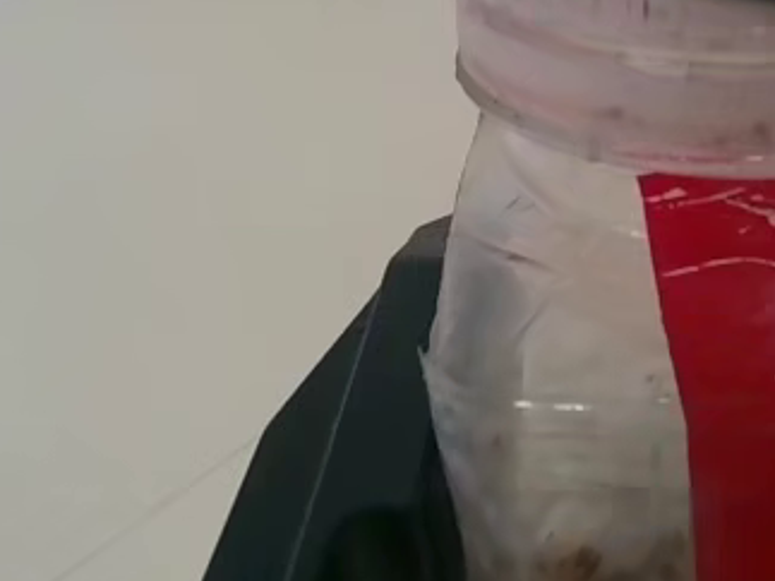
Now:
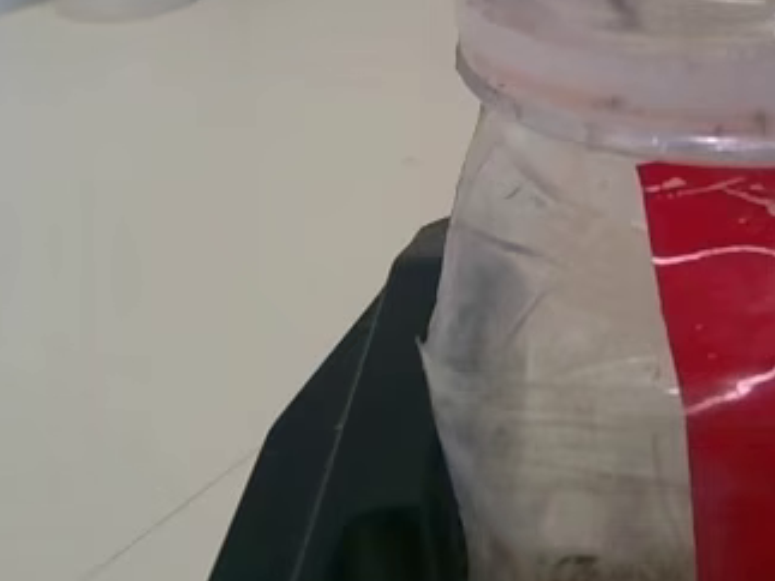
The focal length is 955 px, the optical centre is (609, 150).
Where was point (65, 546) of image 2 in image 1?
[195, 426]
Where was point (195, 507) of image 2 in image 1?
hidden
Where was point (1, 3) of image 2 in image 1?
out of view
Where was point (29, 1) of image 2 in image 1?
out of view
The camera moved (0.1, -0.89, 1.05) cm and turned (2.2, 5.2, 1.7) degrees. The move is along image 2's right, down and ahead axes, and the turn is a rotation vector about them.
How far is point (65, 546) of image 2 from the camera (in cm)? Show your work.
In image 1: (195, 426)
Lens distortion: small
Corrected for the turn = (195, 426) rotated by (-2.2, -5.2, -1.7) degrees = (91, 494)
Disparity in y = 494 − 546 = -52 px
Pixels from centre = 494 − 150 = 344 px
Depth = (focal length × move down − pixels from centre × move ahead) / disparity = (955 × (-0.89) − 344 × 1.05) / (-52) = (-849.95 − 361.2) / (-52) = -1211.15 / (-52) = 23.3 cm
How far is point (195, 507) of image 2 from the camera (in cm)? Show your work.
In image 1: hidden, so can't triangulate
Depth by eye ≈ 23.3 cm
